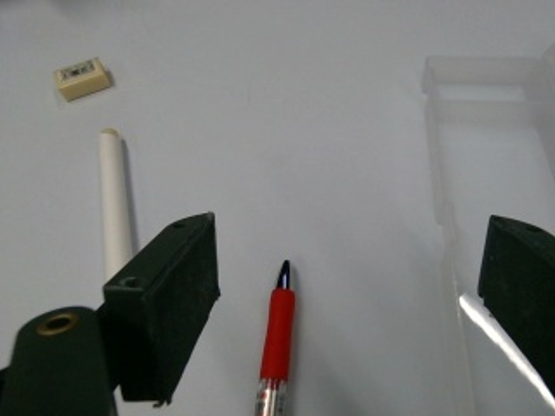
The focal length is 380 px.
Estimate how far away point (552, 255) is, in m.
0.08
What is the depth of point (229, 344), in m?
0.17
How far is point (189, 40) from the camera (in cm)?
30.4
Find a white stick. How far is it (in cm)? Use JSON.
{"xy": [113, 195], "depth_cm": 20.8}
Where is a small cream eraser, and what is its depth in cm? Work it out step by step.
Position in the image: (80, 78)
Edge pixels: (58, 87), (104, 71)
Size in pixels = √((104 − 58)² + (87 − 71)²) = 49 px
Physical size ≈ 3.2 cm
Distance = focal length × physical size / size in pixels = 380 × 3.2 / 49 = 24.8 cm
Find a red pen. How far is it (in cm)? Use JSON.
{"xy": [278, 345], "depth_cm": 15.7}
